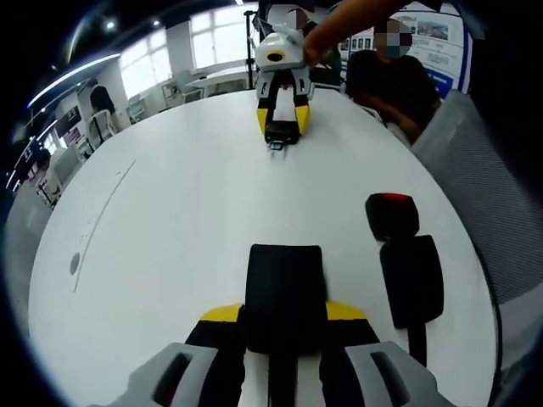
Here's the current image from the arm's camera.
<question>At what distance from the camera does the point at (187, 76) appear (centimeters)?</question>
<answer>154.4 cm</answer>
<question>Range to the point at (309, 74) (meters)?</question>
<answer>0.226 m</answer>
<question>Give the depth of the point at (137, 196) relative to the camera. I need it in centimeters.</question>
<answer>21.6 cm</answer>
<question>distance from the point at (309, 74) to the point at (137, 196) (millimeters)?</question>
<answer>340 mm</answer>
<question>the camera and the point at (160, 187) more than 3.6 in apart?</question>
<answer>Yep</answer>
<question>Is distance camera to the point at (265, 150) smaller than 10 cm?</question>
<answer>Nope</answer>
